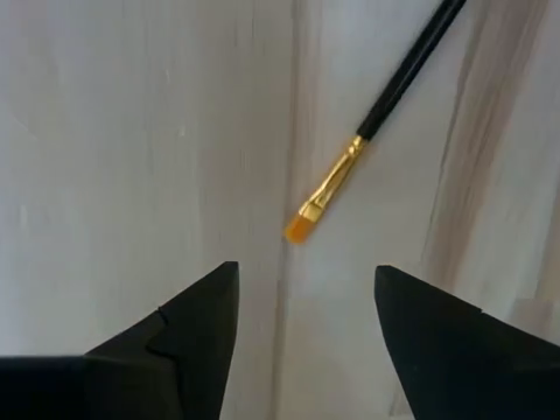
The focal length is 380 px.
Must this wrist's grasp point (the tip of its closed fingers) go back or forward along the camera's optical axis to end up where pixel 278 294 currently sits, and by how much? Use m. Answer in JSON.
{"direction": "forward", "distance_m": 0.048}

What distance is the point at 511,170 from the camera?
0.141m

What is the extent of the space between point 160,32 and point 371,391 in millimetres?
175

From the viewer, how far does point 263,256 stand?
150mm

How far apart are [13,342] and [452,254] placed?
0.624ft

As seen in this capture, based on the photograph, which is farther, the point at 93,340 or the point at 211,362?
the point at 93,340

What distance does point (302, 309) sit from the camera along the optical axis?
0.160 metres

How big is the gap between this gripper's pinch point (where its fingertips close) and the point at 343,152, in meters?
0.050

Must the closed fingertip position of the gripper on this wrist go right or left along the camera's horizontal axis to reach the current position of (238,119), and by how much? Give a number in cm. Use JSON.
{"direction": "left", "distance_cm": 2.3}

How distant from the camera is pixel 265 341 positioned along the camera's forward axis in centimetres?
16.6

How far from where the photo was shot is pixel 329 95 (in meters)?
0.129

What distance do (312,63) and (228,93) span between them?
1.16 inches

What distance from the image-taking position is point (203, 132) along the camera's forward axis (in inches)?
5.18

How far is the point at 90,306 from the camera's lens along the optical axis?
15.6cm

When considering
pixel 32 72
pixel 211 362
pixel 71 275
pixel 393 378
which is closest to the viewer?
pixel 211 362

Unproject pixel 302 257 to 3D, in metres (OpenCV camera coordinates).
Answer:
(0.009, 0.019, 0.151)

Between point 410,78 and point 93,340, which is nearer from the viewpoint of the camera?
point 410,78

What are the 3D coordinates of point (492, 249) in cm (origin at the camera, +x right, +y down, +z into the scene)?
(8.6, 1.6, 15.3)

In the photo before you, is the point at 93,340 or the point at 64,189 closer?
the point at 64,189

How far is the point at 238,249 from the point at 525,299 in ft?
0.412

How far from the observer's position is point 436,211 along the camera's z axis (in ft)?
0.478

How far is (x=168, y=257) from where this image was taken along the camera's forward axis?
0.489 ft

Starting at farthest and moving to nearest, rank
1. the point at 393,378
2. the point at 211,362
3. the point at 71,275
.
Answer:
the point at 393,378 > the point at 71,275 > the point at 211,362

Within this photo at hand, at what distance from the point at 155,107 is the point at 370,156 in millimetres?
77

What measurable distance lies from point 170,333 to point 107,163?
8.9cm

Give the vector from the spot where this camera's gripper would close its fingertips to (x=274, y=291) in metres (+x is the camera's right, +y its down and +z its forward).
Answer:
(-0.011, 0.014, 0.047)

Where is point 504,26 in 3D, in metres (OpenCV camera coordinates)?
(0.073, -0.060, 0.123)
